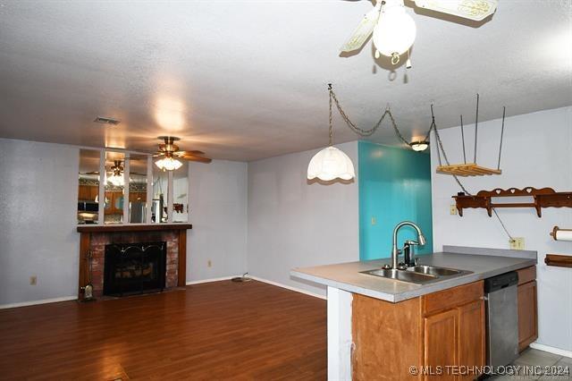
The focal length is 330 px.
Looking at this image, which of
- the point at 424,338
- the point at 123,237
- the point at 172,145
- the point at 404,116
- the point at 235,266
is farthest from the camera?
the point at 235,266

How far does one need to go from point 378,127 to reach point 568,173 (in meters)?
1.89

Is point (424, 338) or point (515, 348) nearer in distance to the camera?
point (424, 338)

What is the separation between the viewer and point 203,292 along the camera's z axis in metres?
5.59

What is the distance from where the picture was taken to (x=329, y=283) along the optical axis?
224 cm

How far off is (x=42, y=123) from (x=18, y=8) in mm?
2706

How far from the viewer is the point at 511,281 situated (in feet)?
9.22

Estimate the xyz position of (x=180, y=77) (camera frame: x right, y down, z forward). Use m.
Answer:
(-0.80, -0.86, 2.49)

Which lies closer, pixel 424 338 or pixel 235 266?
pixel 424 338

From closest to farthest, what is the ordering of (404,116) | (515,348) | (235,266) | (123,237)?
1. (515,348)
2. (404,116)
3. (123,237)
4. (235,266)

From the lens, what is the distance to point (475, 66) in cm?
233

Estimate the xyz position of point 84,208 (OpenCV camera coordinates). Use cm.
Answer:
(-324, 29, 529)

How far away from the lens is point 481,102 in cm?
308

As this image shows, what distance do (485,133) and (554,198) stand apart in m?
0.97

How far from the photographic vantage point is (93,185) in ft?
17.7

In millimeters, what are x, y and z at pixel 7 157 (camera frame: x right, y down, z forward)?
(-3999, -469, 4723)

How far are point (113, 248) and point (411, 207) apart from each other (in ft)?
16.2

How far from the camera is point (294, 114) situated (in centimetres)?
347

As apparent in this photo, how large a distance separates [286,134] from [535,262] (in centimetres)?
309

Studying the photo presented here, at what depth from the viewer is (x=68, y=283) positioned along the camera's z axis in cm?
508

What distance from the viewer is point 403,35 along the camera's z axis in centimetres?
112

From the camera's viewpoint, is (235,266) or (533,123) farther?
(235,266)

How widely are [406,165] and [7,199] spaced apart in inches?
237
